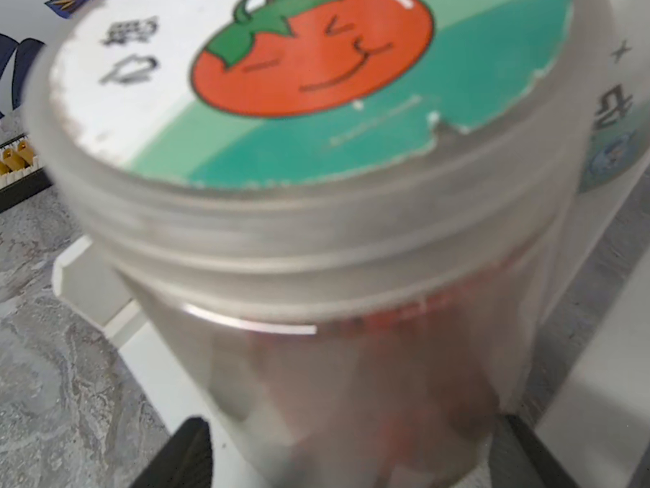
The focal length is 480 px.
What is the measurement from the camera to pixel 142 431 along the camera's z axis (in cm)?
29.2

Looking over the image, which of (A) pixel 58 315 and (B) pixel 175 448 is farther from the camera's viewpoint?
(A) pixel 58 315

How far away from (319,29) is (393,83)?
0.019 m

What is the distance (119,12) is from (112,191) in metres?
0.043

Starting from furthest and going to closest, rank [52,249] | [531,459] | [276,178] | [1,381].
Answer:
[52,249], [1,381], [531,459], [276,178]

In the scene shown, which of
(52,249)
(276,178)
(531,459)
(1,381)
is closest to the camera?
(276,178)

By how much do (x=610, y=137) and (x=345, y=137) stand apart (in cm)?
10.5

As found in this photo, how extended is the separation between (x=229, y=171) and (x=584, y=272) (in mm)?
113

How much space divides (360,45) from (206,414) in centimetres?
9.7

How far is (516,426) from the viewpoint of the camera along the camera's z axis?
0.298 feet

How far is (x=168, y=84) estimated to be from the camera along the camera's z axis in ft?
0.236

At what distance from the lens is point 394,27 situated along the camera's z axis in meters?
0.069

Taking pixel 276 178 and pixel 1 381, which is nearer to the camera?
pixel 276 178

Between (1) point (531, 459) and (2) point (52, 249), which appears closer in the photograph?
(1) point (531, 459)

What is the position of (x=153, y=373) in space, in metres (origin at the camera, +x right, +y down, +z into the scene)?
(-0.046, 0.031, 0.141)

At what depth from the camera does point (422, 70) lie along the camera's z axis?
6.2cm

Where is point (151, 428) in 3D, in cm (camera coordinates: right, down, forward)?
(-9.4, 9.2, 29.0)

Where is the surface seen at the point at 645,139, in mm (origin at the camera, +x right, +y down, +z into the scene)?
(97, -29, 137)

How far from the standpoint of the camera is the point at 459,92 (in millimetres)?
59

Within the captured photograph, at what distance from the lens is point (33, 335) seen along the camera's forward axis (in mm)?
347

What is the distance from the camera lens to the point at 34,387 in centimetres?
32.6

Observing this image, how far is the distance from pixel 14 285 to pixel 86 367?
0.345 feet

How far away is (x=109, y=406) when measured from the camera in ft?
1.003
